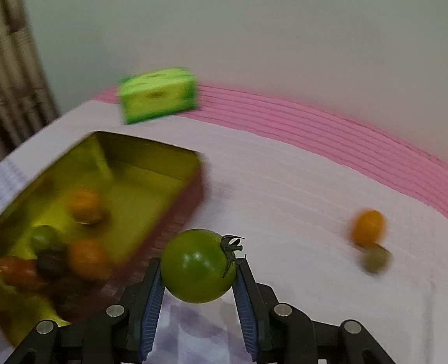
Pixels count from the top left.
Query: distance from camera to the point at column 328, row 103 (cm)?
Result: 39.0
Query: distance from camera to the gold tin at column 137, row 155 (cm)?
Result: 27.4
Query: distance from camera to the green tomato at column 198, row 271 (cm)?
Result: 9.5
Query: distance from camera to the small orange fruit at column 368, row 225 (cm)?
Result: 18.9
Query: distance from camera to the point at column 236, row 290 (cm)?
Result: 10.3
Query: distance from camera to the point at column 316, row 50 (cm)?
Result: 34.3
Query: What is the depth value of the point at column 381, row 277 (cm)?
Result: 17.5
